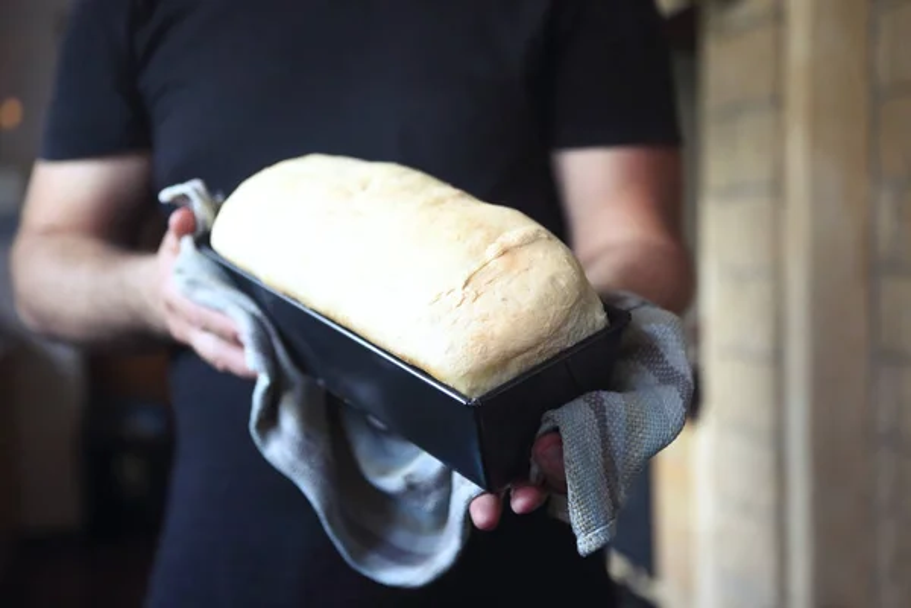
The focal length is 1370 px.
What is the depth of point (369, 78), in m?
1.101
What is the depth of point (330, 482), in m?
0.952
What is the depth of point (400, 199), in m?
0.931
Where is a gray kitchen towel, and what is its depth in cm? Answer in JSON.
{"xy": [401, 478], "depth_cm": 94.8}
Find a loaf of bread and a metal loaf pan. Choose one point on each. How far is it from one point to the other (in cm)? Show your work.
Loaf of bread: pixel (412, 265), depth ≈ 87.6 cm
Metal loaf pan: pixel (428, 400), depth ≈ 81.0 cm
Gap across the image ≈ 8.3 cm
Depth gap = 87.6 − 81.0 = 6.6 cm
Total distance = √(gap across the image² + depth gap²) = √(8.3² + 6.6²) = 10.6 cm
